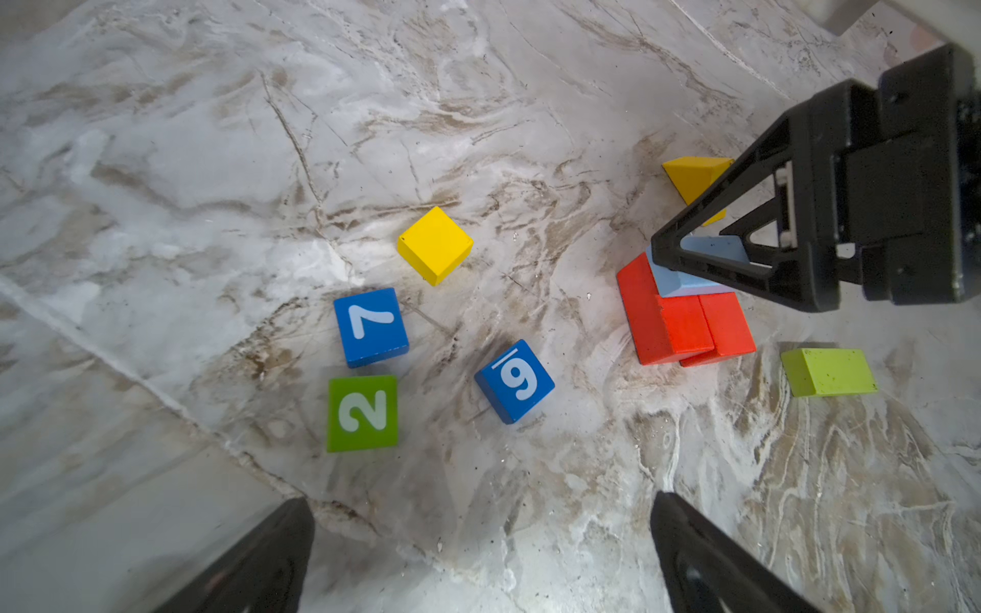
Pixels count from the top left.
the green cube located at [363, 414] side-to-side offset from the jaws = left 53 mm
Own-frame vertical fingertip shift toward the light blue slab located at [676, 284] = up
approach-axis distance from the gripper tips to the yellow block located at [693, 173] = 216 mm
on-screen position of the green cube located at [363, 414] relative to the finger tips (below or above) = above
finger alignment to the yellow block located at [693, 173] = right 160 mm, up 65 mm
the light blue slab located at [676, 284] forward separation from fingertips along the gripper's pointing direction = 114 mm
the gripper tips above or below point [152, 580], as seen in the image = above
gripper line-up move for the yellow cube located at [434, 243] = left 26 mm, up 39 mm
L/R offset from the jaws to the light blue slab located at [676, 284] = right 106 mm
